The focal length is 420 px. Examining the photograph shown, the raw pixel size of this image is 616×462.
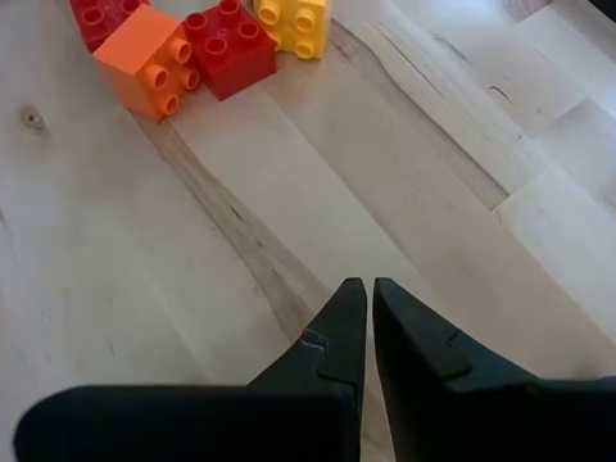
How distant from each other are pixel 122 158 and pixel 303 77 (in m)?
0.09

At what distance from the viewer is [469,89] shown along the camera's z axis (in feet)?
0.65

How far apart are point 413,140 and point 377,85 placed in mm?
34

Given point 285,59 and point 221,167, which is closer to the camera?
point 221,167

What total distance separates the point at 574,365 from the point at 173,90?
198mm

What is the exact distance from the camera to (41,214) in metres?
0.17

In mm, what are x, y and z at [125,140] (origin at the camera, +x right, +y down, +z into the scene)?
(-79, -39, 187)

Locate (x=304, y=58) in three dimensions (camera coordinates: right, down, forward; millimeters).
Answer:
(-1, -84, 204)

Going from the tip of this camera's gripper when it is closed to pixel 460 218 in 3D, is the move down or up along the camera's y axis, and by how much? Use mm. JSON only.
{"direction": "up", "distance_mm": 23}

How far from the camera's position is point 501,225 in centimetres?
17.4

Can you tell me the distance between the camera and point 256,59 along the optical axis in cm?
18.5

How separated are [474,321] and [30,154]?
19.6cm

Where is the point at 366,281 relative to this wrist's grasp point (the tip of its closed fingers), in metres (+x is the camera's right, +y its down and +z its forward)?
(0.005, 0.002, 0.057)

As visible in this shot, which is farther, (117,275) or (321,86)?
(321,86)

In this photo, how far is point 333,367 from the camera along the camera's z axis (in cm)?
6.2

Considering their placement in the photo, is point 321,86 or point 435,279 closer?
point 435,279

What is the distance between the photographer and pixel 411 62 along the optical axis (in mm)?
204

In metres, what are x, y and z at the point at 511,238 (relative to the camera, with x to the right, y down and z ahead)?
(0.087, 0.003, 0.172)

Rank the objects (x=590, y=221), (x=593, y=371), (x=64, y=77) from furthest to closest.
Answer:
(x=64, y=77) > (x=590, y=221) > (x=593, y=371)

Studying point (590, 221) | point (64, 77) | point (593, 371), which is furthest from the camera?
point (64, 77)

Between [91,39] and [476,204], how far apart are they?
0.588 feet

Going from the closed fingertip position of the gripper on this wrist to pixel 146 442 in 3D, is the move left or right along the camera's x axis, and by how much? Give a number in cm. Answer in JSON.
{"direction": "left", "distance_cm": 3.2}

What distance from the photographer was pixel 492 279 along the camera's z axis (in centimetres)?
16.6

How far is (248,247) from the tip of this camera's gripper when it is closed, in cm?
7.6

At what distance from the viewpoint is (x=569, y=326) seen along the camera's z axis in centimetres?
15.9

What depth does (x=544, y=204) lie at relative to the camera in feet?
0.58

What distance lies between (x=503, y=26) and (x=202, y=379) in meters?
0.22
